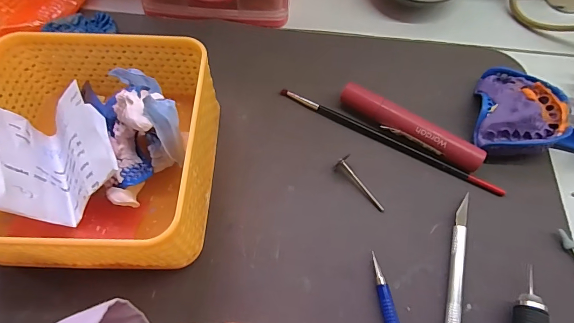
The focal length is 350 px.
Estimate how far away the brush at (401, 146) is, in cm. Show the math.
Edge pixels: (281, 91), (505, 192)
True size across the line of sight ~ 18.0 cm
Apparent size = sqrt((505 - 281)**2 + (192 - 91)**2) = 246 px
Depth = focal length * true size / apparent size = 350 * 18.0 / 246 = 25.6 cm
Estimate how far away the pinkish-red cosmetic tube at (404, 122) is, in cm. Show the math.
Edge pixels: (341, 90), (481, 164)
True size across the line of sight ~ 11.5 cm
Apparent size = sqrt((481 - 341)**2 + (164 - 90)**2) = 158 px
Depth = focal length * true size / apparent size = 350 * 11.5 / 158 = 25.5 cm
